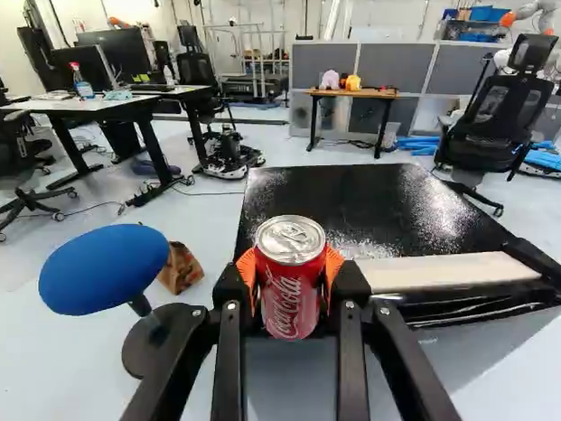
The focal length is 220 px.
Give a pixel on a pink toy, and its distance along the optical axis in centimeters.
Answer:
(330, 79), 250.5 centimeters

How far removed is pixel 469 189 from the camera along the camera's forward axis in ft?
5.646

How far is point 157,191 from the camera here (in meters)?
2.032

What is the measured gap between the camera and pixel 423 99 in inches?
105.19

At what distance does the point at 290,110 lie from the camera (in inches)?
129.96

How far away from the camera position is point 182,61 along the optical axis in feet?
7.284

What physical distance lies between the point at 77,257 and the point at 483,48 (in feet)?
12.335

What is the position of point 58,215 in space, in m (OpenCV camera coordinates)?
(-1.783, 0.041, 1.771)

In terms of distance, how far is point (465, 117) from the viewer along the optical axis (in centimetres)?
149.3

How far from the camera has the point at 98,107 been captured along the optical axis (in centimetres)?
127.2

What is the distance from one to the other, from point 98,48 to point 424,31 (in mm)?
7150

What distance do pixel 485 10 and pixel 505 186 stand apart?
556.5 cm

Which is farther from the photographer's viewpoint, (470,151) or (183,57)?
(183,57)

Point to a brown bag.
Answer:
(179,267)

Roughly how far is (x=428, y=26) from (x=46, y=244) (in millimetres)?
8186

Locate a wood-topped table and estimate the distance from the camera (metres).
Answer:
[370,93], 2.349 metres

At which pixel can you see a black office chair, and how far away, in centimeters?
(492, 141), 145.5 centimeters

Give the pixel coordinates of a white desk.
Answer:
(36,106)

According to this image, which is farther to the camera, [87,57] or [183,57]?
[183,57]

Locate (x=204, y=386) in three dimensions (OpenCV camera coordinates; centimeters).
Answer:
(-29.3, 68.1, 82.0)

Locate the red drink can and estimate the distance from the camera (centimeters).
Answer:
(289,294), 17.1 centimeters

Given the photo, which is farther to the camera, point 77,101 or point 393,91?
point 393,91

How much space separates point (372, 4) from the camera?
17.524 feet
